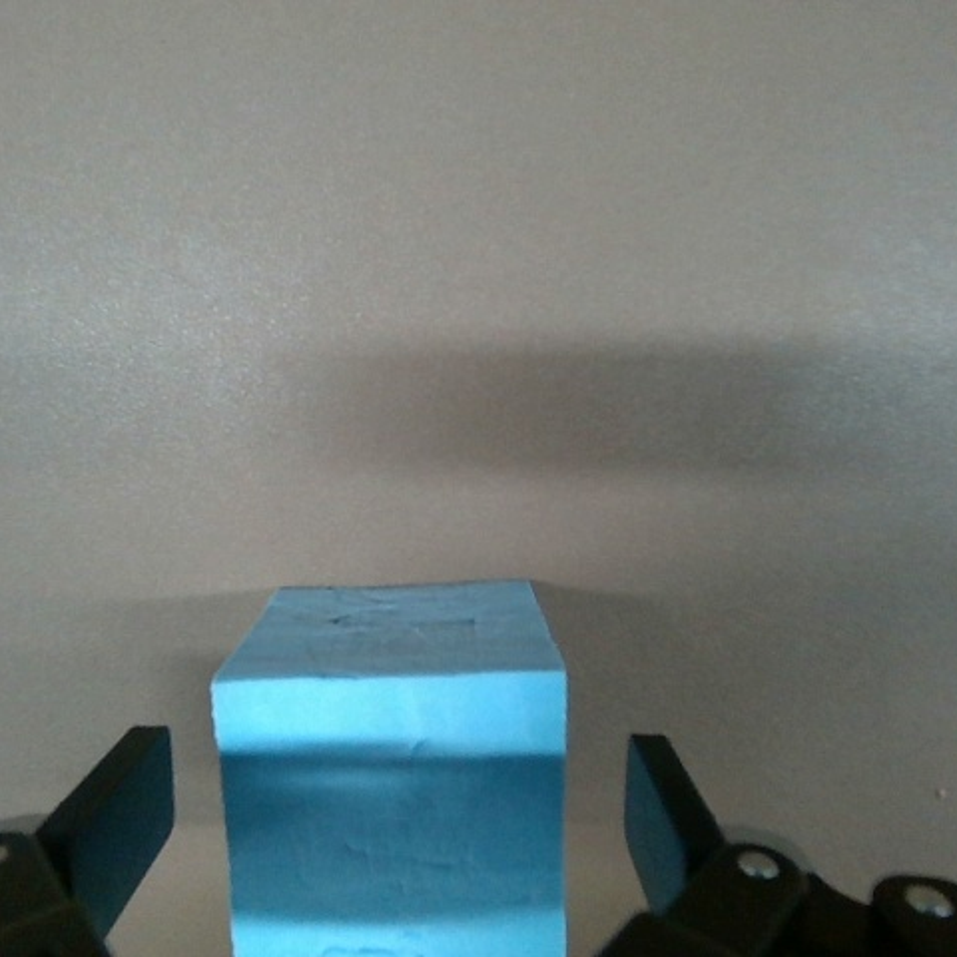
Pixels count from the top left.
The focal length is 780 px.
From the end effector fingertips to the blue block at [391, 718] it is 4.1 cm.
